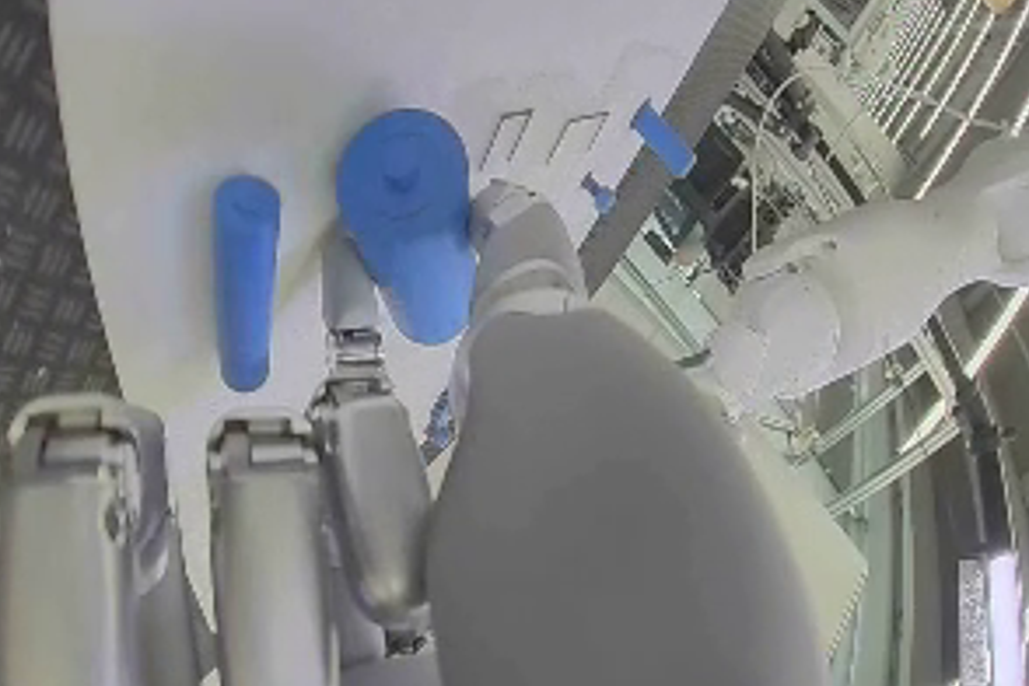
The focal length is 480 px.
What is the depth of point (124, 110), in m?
0.065
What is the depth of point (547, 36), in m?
0.147
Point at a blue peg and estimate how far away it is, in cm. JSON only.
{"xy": [250, 274], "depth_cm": 9.3}
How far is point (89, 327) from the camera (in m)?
0.088
